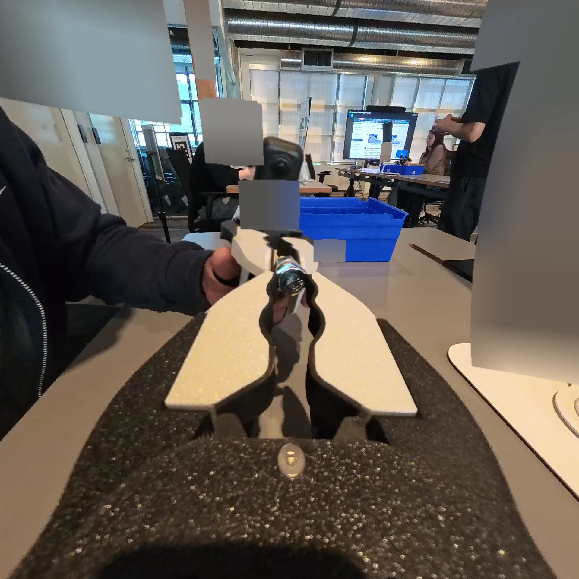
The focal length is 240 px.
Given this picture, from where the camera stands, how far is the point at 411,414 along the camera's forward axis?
0.06 meters

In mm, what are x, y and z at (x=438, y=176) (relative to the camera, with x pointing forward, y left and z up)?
(2808, -1724, 1305)

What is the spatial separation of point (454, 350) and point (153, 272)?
38.0 centimetres

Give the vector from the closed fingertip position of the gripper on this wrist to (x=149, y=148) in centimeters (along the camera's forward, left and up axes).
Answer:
(137.1, 87.4, 87.1)

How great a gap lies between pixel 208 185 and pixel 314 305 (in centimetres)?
200.0

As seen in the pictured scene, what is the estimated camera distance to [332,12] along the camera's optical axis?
3.54 metres

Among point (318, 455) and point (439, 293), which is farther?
point (439, 293)

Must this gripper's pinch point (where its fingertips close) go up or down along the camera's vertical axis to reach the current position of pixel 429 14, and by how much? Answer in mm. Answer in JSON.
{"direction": "up", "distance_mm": 4030}

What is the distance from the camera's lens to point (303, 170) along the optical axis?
2.15m

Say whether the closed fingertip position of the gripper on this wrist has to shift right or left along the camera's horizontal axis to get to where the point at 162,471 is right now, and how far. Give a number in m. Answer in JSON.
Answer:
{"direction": "left", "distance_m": 0.026}

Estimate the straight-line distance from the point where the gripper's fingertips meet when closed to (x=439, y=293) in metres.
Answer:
0.36

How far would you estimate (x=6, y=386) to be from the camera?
233 millimetres

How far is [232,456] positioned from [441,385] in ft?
0.20

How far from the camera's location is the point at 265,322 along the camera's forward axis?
98mm

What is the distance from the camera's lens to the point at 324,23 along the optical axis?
3.87m

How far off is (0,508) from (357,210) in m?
0.71

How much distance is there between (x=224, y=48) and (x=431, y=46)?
3.56m

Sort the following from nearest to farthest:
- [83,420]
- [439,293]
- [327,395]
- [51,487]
[327,395]
[51,487]
[83,420]
[439,293]

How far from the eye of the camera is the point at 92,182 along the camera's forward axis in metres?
2.56

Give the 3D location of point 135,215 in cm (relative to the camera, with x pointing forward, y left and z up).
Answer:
(354.7, 224.8, 108.5)

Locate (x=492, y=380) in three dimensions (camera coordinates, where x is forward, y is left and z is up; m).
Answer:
(0.239, -0.200, -0.090)

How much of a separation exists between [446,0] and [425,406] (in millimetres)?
5756

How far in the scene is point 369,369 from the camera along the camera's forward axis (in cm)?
7.5

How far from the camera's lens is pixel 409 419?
0.206 feet

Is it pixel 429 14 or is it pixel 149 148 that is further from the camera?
pixel 429 14

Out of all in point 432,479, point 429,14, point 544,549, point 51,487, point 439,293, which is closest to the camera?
point 432,479

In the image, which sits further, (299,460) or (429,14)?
(429,14)
